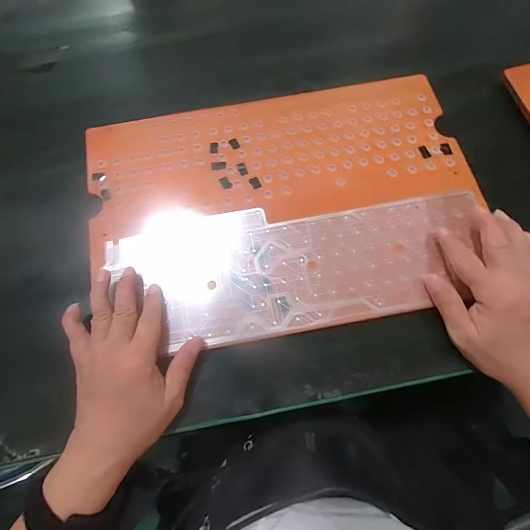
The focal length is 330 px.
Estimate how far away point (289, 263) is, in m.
0.340
